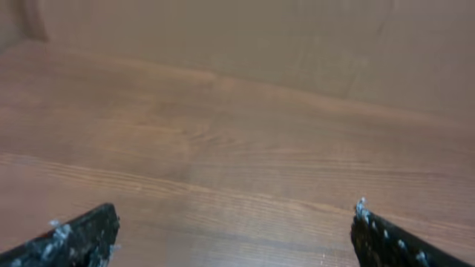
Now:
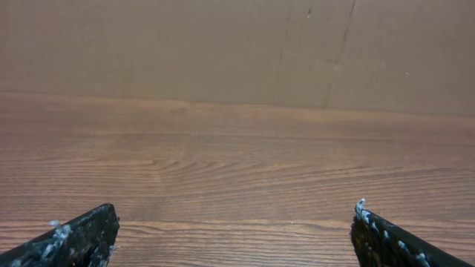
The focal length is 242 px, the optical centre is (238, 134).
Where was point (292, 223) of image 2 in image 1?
[291, 201]
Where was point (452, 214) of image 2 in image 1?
[430, 215]
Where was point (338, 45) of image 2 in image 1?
[369, 39]
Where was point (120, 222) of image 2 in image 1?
[157, 180]
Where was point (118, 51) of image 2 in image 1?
[157, 20]
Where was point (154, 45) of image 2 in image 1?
[191, 18]
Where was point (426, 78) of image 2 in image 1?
[452, 83]
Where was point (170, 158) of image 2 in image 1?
[197, 130]
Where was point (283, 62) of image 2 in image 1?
[311, 49]
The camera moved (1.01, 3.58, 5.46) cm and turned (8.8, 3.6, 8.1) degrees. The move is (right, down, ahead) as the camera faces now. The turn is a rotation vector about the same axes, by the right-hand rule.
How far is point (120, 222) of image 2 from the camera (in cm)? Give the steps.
Same point in image 1: (157, 180)
Lens distortion: small
Without the rotation = (157, 180) rotated by (-8.8, -3.6, -8.1) degrees = (146, 235)
Disparity in x = 146 - 120 = 26 px
Pixels from centre = 146 - 238 = -92 px
Depth = (focal length * move right - pixels from centre * move ahead) / disparity = (242 * 1.01 - (-92) * 5.46) / 26 = (244.42 - (-502.32)) / 26 = 746.74 / 26 = 28.7 cm
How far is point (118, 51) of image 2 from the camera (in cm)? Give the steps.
Same point in image 1: (157, 20)
Lens distortion: small
Without the rotation = (157, 20) rotated by (-8.8, -3.6, -8.1) degrees = (132, 73)
Disparity in y = 73 - 51 = 22 px
Pixels from centre = 73 - 134 = -61 px
Depth = (focal length * move down - pixels from centre * move ahead) / disparity = (242 * 3.58 - (-61) * 5.46) / 22 = (866.36 - (-333.06)) / 22 = 1199.42 / 22 = 54.5 cm
